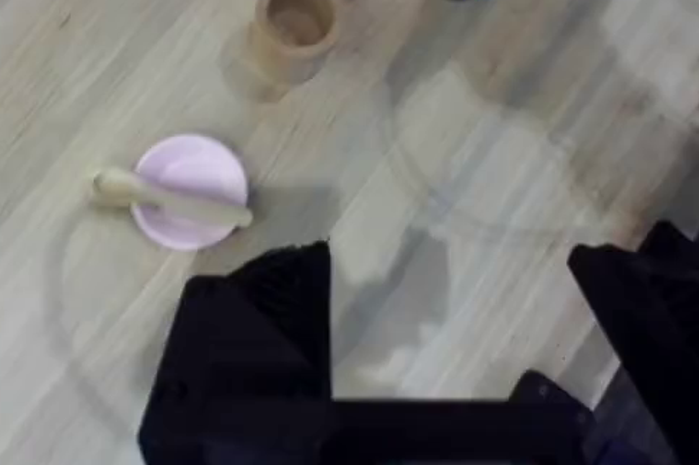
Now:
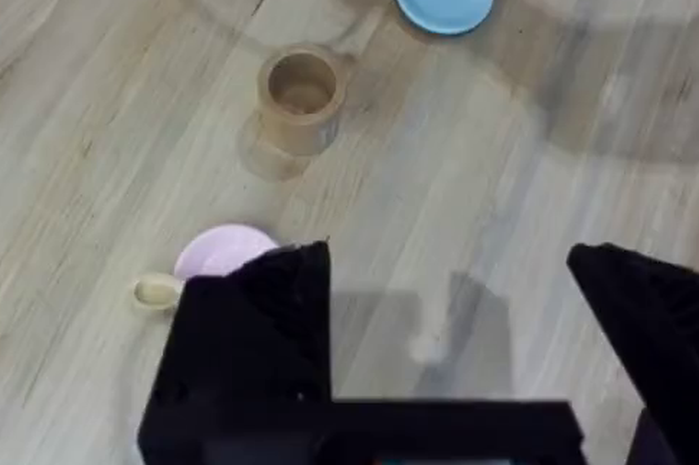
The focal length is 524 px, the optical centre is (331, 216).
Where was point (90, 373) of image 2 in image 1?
[37, 246]
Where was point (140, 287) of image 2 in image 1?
[99, 178]
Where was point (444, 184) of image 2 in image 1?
[409, 142]
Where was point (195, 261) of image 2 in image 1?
[159, 163]
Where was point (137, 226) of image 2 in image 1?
[106, 114]
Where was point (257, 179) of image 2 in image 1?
[234, 94]
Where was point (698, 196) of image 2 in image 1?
[621, 203]
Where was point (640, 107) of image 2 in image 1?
[599, 111]
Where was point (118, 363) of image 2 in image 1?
[67, 243]
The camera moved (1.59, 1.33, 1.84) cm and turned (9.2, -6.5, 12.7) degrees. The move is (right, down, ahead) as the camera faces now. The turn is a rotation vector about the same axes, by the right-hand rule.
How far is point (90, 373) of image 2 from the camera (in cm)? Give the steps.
Same point in image 1: (37, 246)
Lens distortion: small
With the camera's turn undone = (37, 246) rotated by (-9.2, 6.5, -12.7) degrees = (125, 384)
Parallax in x = 125 - 90 = 35 px
Pixels from centre = 125 - 331 = -206 px
Depth = (focal length * move right - pixels from centre * move ahead) / parallax = (524 * 1.59 - (-206) * 1.84) / 35 = (833.16 - (-379.04)) / 35 = 1212.2 / 35 = 34.6 cm
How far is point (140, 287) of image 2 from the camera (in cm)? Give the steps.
Same point in image 1: (99, 178)
Lens distortion: small
With the camera's turn undone = (99, 178) rotated by (-9.2, 6.5, -12.7) degrees = (172, 305)
Parallax in x = 172 - 140 = 32 px
Pixels from centre = 172 - 331 = -159 px
Depth = (focal length * move right - pixels from centre * move ahead) / parallax = (524 * 1.59 - (-159) * 1.84) / 32 = (833.16 - (-292.56)) / 32 = 1125.72 / 32 = 35.2 cm
